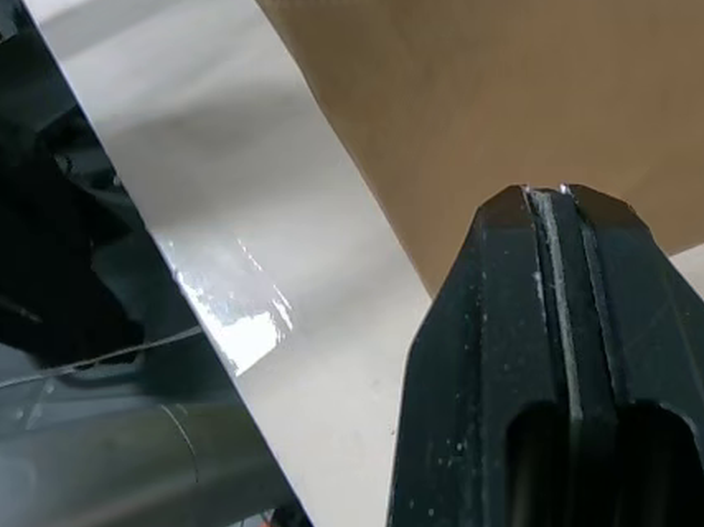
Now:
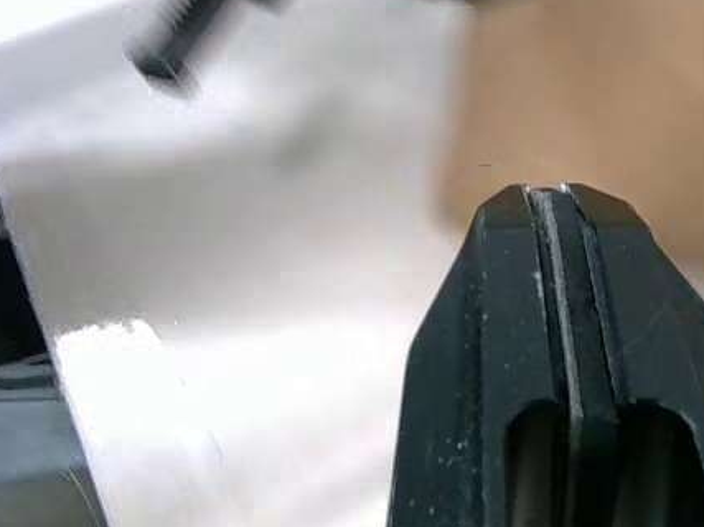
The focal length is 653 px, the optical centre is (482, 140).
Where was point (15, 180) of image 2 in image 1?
[113, 147]
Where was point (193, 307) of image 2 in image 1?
[253, 219]
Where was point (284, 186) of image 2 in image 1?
[314, 132]
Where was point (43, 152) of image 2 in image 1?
[132, 126]
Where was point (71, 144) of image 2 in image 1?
[152, 118]
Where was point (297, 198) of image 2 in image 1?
[324, 139]
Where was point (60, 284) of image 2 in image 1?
[155, 213]
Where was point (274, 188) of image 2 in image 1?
[307, 134]
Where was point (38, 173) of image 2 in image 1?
[130, 141]
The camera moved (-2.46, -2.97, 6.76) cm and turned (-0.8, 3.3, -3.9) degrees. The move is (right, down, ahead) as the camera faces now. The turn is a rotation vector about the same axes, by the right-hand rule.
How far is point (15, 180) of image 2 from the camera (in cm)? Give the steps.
Same point in image 1: (113, 147)
Lens distortion: small
With the camera's turn undone = (113, 147) rotated by (0.8, -3.3, 3.9) degrees = (62, 111)
Shift in y = 111 - 180 = -69 px
Pixels from centre = 111 - 140 = -29 px
Depth = (focal length * move down - pixels from centre * move ahead) / shift = (653 * (-2.97) - (-29) * 6.76) / (-69) = (-1939.41 - (-196.04)) / (-69) = -1743.37 / (-69) = 25.3 cm
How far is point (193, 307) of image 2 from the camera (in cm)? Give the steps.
Same point in image 1: (253, 219)
Lens distortion: small
With the camera's turn undone = (253, 219) rotated by (0.8, -3.3, 3.9) degrees = (206, 194)
Shift in y = 194 - 307 = -113 px
Pixels from centre = 194 - 140 = 54 px
Depth = (focal length * move down - pixels from centre * move ahead) / shift = (653 * (-2.97) - 54 * 6.76) / (-113) = (-1939.41 - 365.04) / (-113) = -2304.45 / (-113) = 20.4 cm
